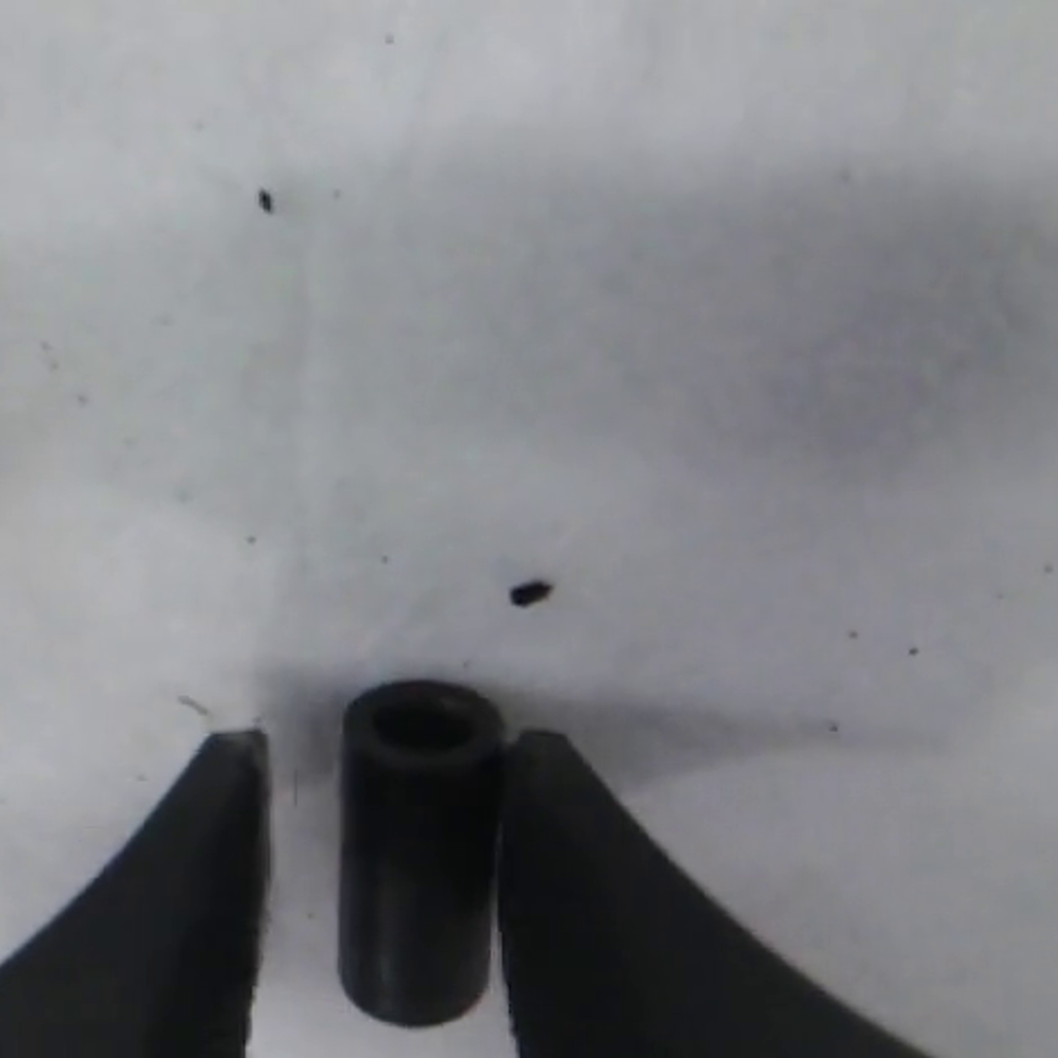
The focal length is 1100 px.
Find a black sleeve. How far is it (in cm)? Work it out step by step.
Pixel: (419, 879)
Endpoints: (341, 852), (494, 855)
Apparent size = √((494 − 341)² + (855 − 852)²) = 153 px
Physical size ≈ 1.5 cm
Depth = focal length × physical size ÷ apparent size = 1100 × 1.5 ÷ 153 = 10.8 cm
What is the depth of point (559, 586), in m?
0.124
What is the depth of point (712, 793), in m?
0.133
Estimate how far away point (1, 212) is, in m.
0.111
